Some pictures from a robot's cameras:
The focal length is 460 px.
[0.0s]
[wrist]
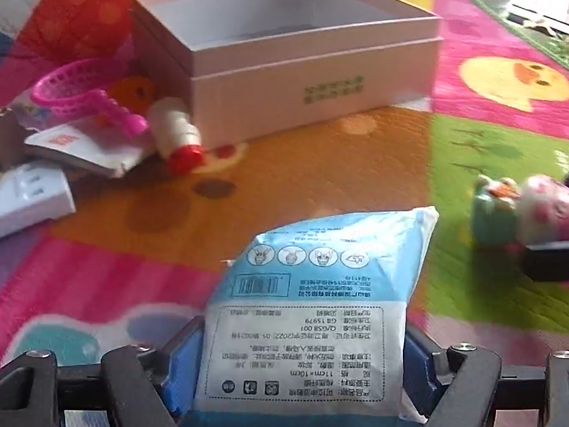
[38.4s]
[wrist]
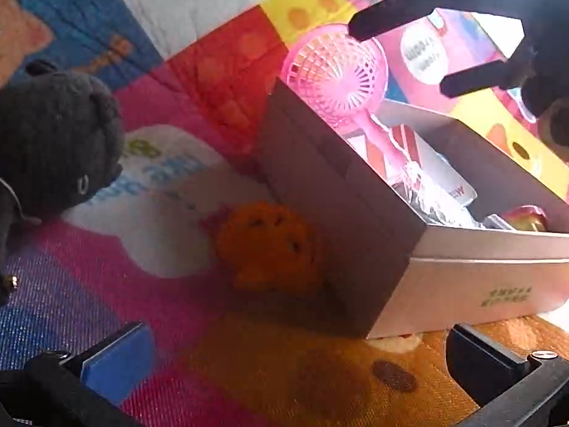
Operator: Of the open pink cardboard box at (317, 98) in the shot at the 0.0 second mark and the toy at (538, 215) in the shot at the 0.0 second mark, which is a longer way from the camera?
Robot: open pink cardboard box
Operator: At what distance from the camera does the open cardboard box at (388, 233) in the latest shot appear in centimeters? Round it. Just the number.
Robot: 21
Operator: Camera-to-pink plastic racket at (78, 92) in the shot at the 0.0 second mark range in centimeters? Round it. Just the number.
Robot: 32
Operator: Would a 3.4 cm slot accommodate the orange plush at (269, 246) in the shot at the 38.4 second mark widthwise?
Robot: no
